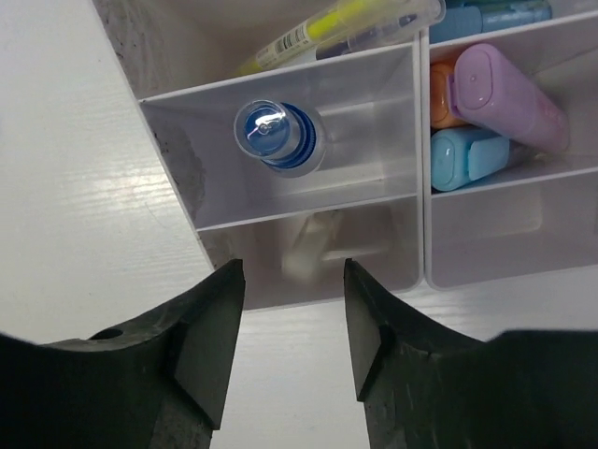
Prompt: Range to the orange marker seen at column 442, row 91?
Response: The depth is 0.126 m.

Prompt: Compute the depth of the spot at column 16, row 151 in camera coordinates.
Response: Around 0.246 m.

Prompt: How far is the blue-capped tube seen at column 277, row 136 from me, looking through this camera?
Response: Somewhere near 0.103 m.

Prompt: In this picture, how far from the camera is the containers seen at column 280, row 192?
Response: The camera is 0.238 m from the containers seen at column 280, row 192.

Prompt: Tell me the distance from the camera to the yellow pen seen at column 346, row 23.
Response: Estimated at 0.122 m.

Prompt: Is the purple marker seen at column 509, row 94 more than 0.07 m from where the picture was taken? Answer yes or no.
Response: yes

